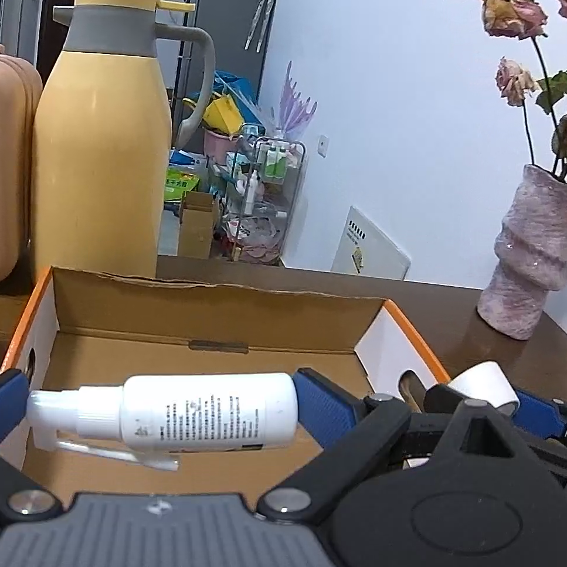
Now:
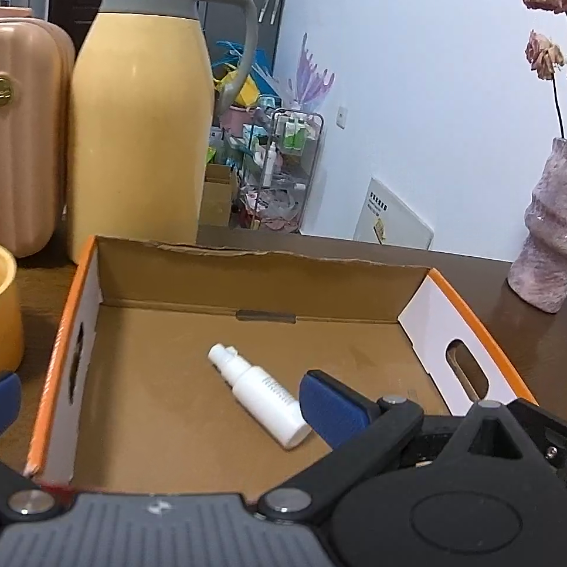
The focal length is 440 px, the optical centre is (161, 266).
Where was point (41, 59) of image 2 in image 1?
[5, 96]
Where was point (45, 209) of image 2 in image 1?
[9, 239]
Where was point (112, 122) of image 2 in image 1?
[71, 158]
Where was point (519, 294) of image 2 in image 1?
[487, 321]
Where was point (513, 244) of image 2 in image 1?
[488, 271]
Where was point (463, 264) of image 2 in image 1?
[429, 293]
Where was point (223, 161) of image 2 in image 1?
[207, 189]
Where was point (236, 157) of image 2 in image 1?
[219, 185]
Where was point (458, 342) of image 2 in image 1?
[410, 373]
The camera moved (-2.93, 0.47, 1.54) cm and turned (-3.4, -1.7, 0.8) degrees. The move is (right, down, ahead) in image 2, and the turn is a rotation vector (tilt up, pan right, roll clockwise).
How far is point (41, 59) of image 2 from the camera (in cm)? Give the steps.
In image 1: (5, 96)
Lens distortion: too large to triangulate
Depth: about 32.8 cm
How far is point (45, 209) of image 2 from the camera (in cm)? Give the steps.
In image 1: (9, 239)
Lens distortion: too large to triangulate
Depth: about 40.2 cm
